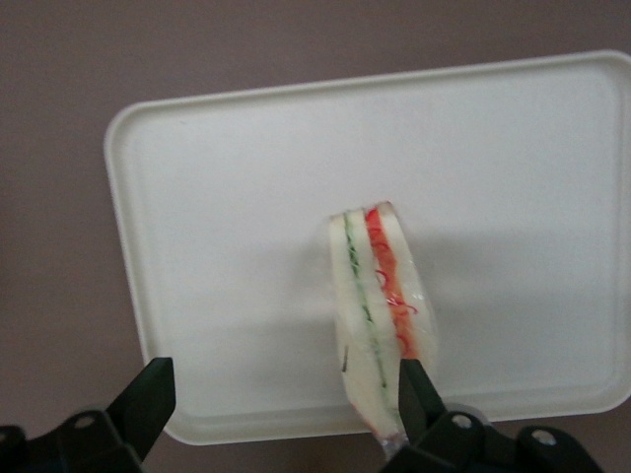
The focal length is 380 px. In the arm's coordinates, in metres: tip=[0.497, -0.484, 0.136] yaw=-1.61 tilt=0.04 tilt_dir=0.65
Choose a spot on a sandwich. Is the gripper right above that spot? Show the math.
Sandwich: at (379, 314)
Going straight down, the gripper lands at: (305, 286)
Gap right in the picture ≈ 0.048 m
Gap up in the picture ≈ -0.003 m
Picture right, in the arm's axes = (cos(yaw), sin(yaw)) = (cos(-1.61), sin(-1.61)) = (-0.039, -0.999)
Picture up, in the arm's axes = (-sin(yaw), cos(yaw)) = (0.999, -0.039)
Move = gap right * picture right + gap up * picture up = 0.048 * (-0.039, -0.999) + (-0.003) * (0.999, -0.039) = (-0.005, -0.048) m
Goal = tip + move = (0.497, -0.484) + (-0.005, -0.048) = (0.492, -0.532) m
Distance to move = sqrt((-0.005)^2 + (-0.048)^2) = 0.048 m
Lined up (within 0.02 m)? 0.048 >= 0.02, so no
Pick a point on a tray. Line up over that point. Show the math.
Tray: at (226, 196)
Going straight down, the gripper lands at: (305, 286)
Gap right in the picture ≈ -0.058 m
Gap up in the picture ≈ 0.070 m
Picture right, in the arm's axes = (cos(yaw), sin(yaw)) = (cos(-1.61), sin(-1.61)) = (-0.039, -0.999)
Picture up, in the arm's axes = (-sin(yaw), cos(yaw)) = (0.999, -0.039)
Move = gap right * picture right + gap up * picture up = -0.058 * (-0.039, -0.999) + 0.070 * (0.999, -0.039) = (0.072, 0.055) m
Goal = tip + move = (0.497, -0.484) + (0.072, 0.055) = (0.569, -0.429) m
Distance to move = sqrt(0.072^2 + 0.055^2) = 0.091 m
Already lined up (within 0.02 m)? 0.091 >= 0.02, so no
